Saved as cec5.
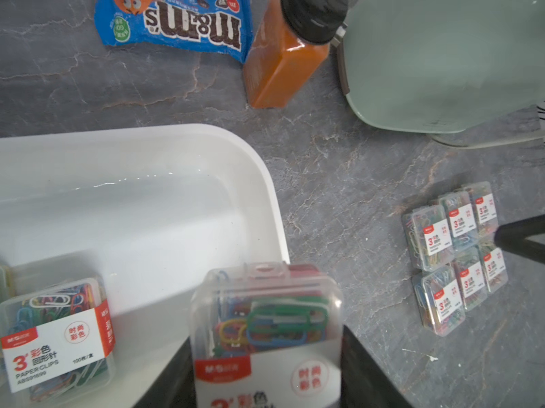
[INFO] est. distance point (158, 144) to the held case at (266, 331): 13cm
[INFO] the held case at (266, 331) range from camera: 7cm
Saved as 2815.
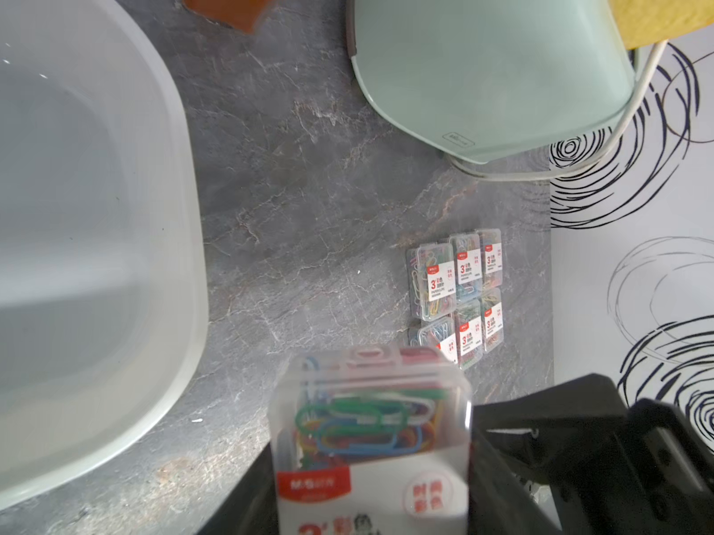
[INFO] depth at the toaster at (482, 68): 19cm
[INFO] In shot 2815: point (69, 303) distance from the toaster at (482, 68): 26cm
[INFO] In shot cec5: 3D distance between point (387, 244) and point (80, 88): 34cm
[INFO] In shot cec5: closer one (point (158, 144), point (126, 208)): point (158, 144)
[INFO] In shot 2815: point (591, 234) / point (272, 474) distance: 68cm
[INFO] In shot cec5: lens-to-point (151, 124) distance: 20cm
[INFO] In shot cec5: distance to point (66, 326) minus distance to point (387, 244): -14cm
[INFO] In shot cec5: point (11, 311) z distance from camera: 14cm
